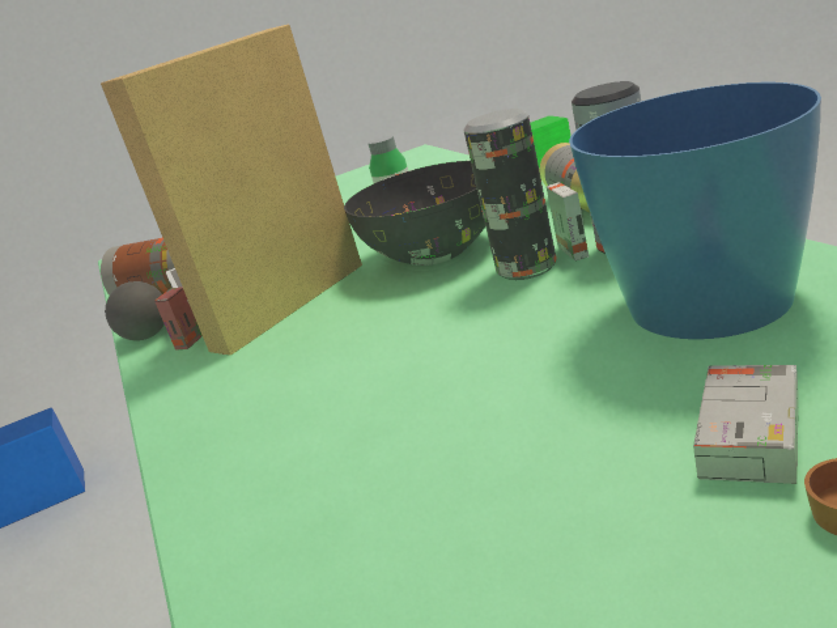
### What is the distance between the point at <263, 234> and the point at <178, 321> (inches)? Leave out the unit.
4

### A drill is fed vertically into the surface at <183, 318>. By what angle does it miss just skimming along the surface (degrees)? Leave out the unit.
1

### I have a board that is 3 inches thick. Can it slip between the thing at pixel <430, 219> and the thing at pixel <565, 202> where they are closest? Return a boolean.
false

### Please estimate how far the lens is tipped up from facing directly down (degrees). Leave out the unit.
67

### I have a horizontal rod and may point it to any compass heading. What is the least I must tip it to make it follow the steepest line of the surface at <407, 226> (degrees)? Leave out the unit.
81

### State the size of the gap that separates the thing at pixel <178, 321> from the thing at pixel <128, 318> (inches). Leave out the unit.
1

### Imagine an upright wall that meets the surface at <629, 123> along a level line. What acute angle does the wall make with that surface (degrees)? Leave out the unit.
4

